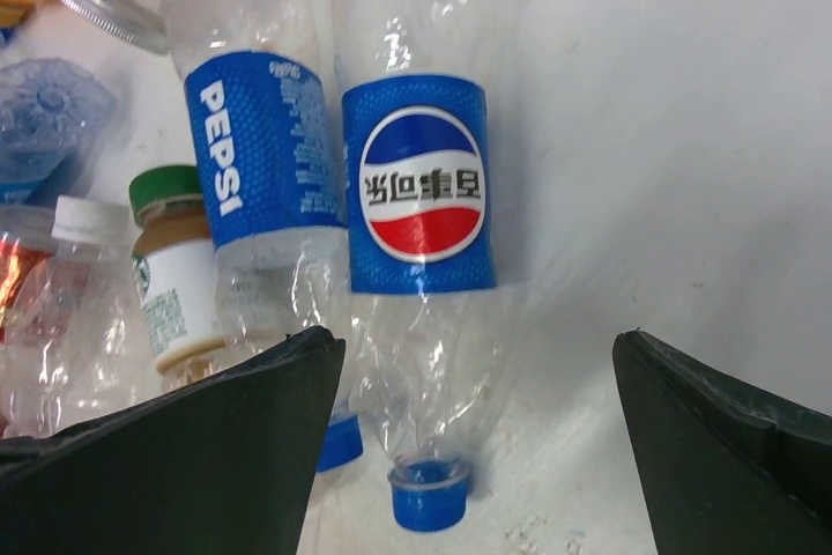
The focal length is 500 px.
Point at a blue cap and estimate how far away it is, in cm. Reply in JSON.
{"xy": [430, 479], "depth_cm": 19.8}
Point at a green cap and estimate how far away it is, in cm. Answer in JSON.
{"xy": [164, 184], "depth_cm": 23.2}
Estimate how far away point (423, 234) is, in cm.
17.5
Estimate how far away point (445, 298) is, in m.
0.223
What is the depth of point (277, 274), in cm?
19.8
